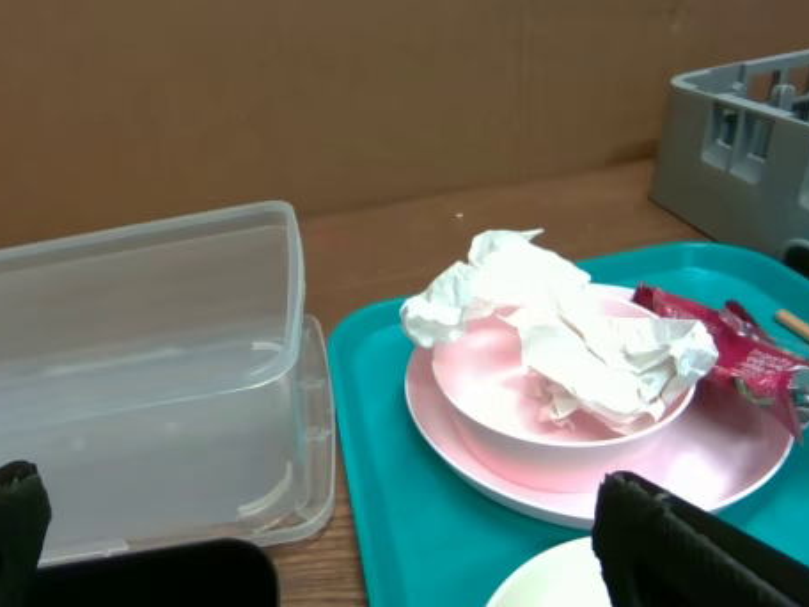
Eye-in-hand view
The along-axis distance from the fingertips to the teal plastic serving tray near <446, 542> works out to 4.4 in.
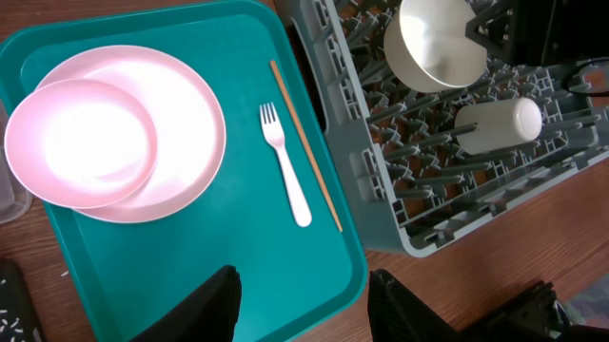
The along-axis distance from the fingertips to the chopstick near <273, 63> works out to 13.7 in.
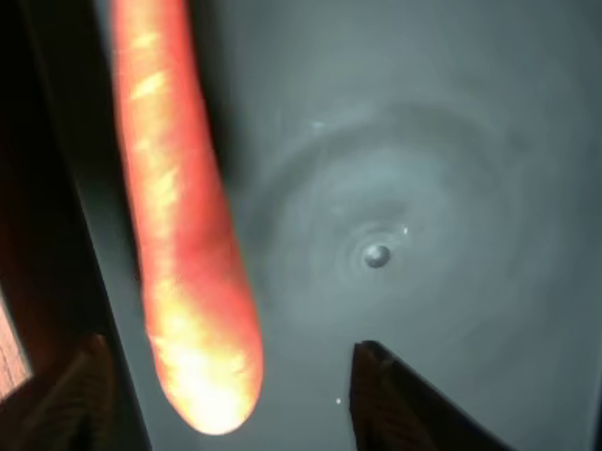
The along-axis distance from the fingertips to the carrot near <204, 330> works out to 0.7 in.
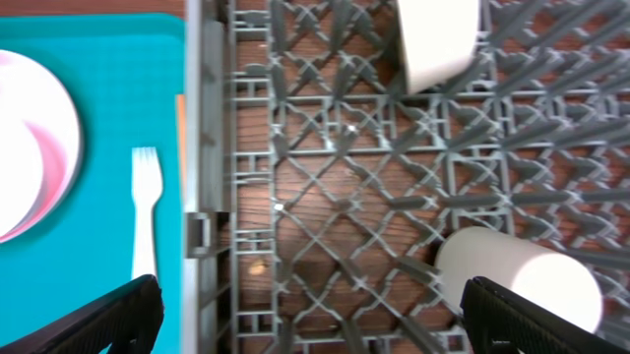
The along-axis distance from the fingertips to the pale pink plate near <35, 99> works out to 9.0 in.
